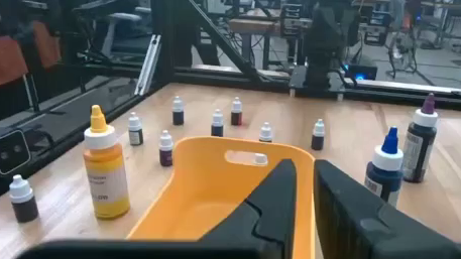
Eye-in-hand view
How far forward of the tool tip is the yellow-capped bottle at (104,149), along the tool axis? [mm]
~186 millimetres

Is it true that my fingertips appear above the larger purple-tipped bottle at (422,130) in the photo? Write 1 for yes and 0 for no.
0

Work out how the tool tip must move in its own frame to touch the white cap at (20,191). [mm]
258 millimetres left; 118 millimetres down; 177 millimetres forward

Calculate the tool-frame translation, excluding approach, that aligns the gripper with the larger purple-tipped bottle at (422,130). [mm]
175 millimetres right; 97 millimetres down

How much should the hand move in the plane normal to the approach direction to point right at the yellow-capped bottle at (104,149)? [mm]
172 millimetres left; 76 millimetres down

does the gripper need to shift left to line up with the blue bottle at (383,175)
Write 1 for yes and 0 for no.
0

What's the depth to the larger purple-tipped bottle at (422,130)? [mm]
~413 millimetres

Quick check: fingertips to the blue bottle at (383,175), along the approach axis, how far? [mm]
~176 millimetres

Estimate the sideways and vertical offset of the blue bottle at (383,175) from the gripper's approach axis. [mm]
92 millimetres right; 99 millimetres down

